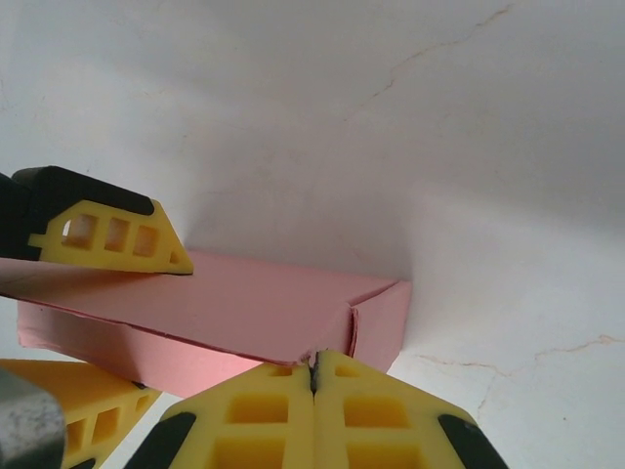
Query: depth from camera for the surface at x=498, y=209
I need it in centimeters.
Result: 19.1 centimeters
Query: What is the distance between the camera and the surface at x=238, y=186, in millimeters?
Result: 250 millimeters
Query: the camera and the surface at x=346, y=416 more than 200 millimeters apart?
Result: No
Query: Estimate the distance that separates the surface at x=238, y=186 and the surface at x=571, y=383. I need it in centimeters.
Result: 20.9 centimeters
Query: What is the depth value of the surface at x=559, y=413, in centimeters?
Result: 17.8 centimeters
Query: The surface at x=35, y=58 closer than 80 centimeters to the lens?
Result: Yes
